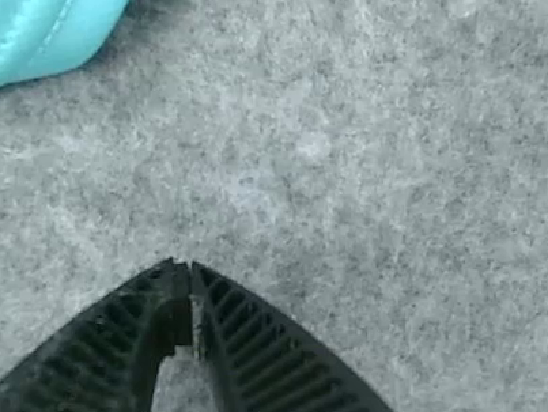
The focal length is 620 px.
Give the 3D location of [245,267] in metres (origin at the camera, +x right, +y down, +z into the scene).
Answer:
(-0.007, 0.016, 0.159)

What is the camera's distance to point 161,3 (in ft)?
0.509

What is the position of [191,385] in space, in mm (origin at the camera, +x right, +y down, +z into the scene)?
(-21, 45, 155)

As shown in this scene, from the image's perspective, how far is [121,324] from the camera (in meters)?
0.111

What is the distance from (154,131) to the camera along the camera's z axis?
0.155 metres

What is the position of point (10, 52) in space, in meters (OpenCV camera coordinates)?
(-0.060, -0.035, 0.136)

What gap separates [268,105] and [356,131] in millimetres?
24

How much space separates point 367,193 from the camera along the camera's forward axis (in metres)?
0.165

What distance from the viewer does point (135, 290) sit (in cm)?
11.9

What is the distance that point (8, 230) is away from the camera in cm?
14.9

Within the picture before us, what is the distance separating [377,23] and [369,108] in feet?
0.074

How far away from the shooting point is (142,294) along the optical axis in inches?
4.62

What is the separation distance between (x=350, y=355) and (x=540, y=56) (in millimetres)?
96

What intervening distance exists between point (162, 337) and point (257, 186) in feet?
0.177

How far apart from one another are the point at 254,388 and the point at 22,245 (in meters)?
0.080

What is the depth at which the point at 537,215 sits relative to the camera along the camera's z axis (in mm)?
173

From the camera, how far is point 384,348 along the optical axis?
165 millimetres

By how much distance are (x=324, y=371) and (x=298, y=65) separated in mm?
87
